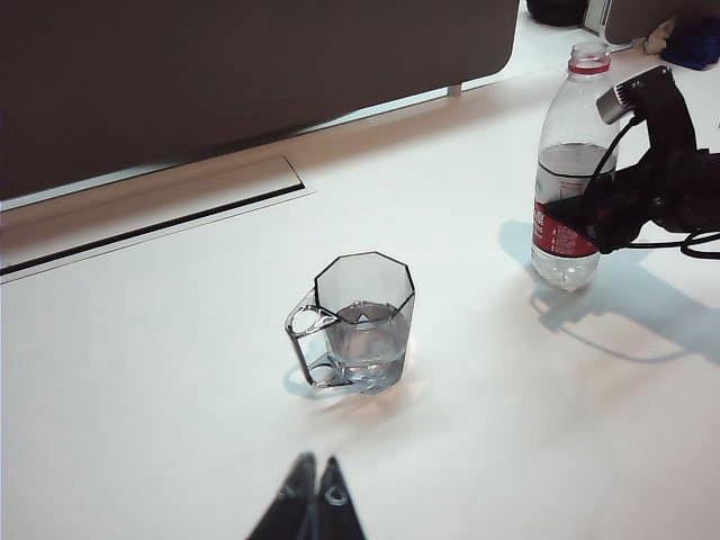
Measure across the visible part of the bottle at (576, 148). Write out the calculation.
Real span ≈ 22.8 cm
Endpoints: (556, 285), (592, 42)
Span in the image = √((592 - 556)² + (285 - 42)²) = 246 px
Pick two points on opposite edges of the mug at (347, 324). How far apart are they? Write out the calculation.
Real span ≈ 11.3 cm
Endpoints: (341, 384), (356, 253)
Span in the image = √((356 - 341)² + (384 - 253)²) = 132 px
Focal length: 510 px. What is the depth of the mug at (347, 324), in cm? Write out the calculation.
Distance = focal length × real span / span in the image = 510 × 11.3 / 132 = 43.7 cm
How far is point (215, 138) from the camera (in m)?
0.717
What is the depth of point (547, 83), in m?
0.873
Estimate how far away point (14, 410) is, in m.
0.452
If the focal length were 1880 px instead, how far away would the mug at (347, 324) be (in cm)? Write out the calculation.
Distance = focal length × real span / span in the image = 1880 × 11.3 / 132 = 160.9 cm
